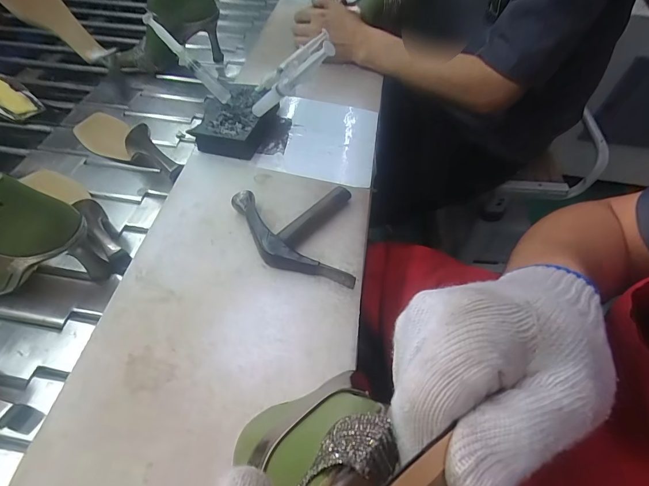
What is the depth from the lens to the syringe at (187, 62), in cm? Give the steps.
Edge pixels: (142, 15), (229, 100)
Real size across the line of sight ≈ 17.2 cm
Apparent size = √((229 - 142)² + (100 - 15)²) = 122 px
Focal length ≈ 350 px
Depth = focal length · real size / apparent size = 350 · 17.2 / 122 = 49.3 cm
